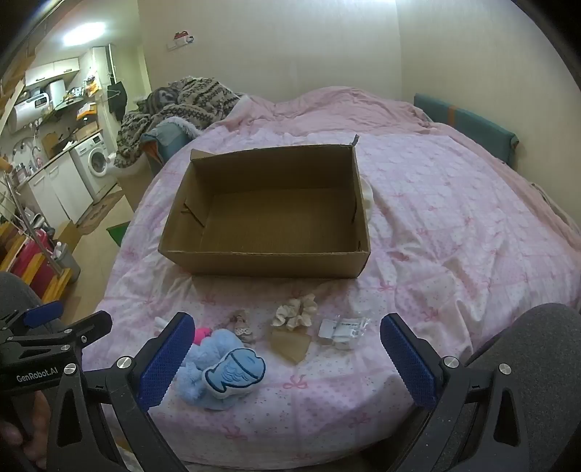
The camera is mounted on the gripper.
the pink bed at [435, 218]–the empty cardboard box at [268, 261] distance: 362 millimetres
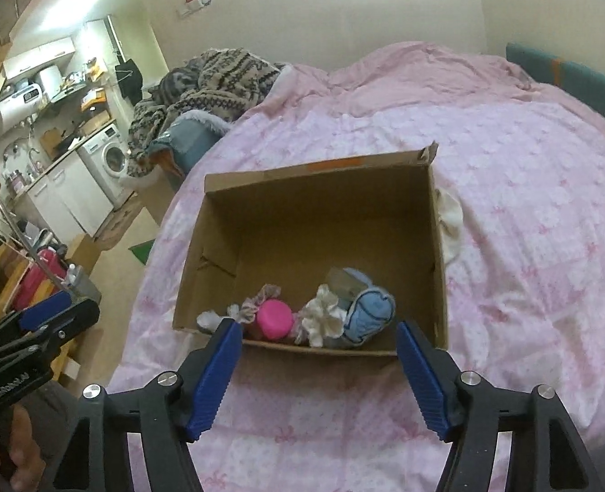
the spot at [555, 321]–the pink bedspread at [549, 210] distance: 215 millimetres
